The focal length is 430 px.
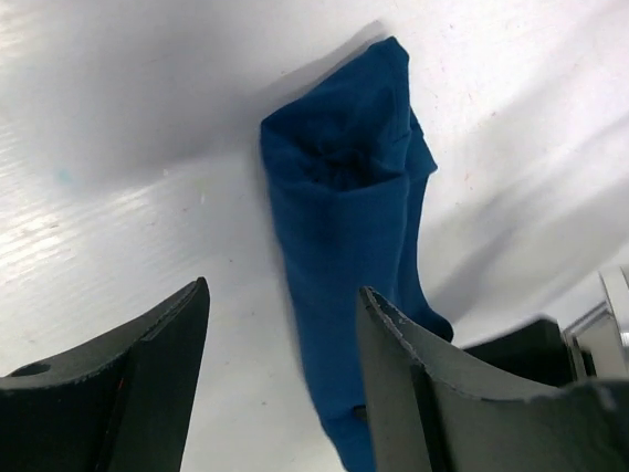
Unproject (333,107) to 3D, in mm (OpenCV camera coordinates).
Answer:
(9, -60, 205)

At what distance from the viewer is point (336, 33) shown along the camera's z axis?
0.655 feet

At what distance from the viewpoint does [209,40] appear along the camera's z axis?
0.175 meters

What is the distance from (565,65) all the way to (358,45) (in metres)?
0.160

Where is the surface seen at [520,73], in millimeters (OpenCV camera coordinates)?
(124, -98, 266)

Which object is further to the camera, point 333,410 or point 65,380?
point 333,410

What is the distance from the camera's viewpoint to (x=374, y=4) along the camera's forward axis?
20.2 centimetres

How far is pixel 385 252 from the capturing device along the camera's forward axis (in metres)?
0.227

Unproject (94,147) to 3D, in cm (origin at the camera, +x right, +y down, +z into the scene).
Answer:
(-8.9, -3.6, 17.1)

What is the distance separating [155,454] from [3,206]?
126mm

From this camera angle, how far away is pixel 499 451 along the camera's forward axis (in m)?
0.051

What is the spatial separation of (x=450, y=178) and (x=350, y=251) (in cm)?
10.0

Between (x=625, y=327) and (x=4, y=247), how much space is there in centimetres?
26.6

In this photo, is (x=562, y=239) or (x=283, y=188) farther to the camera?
(x=562, y=239)

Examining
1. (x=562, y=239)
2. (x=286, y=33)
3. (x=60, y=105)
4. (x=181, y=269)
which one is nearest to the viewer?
(x=60, y=105)

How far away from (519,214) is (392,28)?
0.612 ft

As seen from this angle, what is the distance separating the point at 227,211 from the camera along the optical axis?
0.697ft

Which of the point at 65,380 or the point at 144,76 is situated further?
the point at 144,76

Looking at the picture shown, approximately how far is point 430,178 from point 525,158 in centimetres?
8.5

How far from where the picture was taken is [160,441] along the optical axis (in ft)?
0.325

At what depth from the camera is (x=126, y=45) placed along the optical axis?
16.2 cm

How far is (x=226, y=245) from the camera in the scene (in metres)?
0.221

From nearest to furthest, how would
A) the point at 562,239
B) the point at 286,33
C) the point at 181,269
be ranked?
1. the point at 286,33
2. the point at 181,269
3. the point at 562,239
